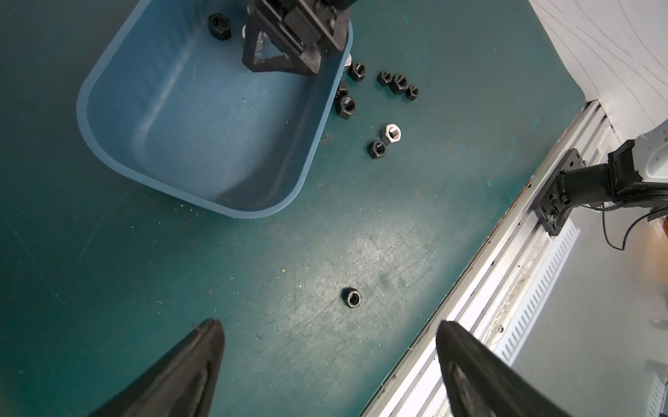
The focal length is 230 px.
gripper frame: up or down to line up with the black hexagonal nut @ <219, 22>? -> Up.
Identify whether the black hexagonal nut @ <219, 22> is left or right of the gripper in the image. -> Left.
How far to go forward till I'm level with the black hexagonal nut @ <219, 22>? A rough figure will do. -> ~24 cm.
